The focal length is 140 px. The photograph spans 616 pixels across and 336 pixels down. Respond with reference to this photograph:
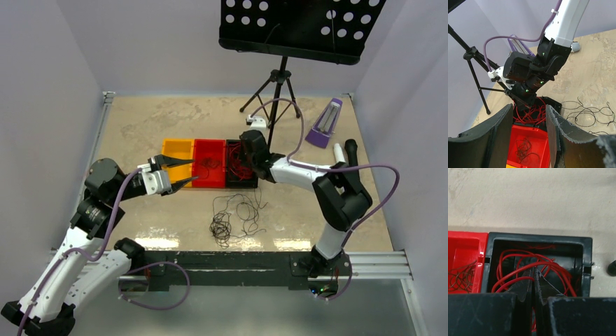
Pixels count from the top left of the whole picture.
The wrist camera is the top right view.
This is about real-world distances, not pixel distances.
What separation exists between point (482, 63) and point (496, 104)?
25.5cm

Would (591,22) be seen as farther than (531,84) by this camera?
Yes

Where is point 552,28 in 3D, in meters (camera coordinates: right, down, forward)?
(0.047, -0.123, 0.304)

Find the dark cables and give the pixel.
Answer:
[586, 115]

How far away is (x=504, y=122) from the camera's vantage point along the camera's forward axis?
0.343 ft

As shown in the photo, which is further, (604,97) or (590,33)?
(590,33)

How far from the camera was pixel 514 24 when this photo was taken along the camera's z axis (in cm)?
86.6

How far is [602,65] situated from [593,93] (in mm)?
147

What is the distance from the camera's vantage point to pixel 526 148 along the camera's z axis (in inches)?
19.24

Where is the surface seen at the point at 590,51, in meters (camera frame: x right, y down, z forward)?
(0.287, -0.161, 0.652)

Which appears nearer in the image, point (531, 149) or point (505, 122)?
point (505, 122)

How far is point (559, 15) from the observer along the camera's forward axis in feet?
0.943

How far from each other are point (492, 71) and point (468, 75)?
1.355 feet

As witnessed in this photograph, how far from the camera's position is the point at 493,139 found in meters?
0.077

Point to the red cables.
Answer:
(535, 112)

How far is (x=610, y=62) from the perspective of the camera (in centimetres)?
55.8

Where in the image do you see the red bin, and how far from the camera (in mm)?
(539, 138), 485 mm

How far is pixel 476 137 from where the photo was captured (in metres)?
0.062

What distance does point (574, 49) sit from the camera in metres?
0.679

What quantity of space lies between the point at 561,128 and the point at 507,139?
57 mm
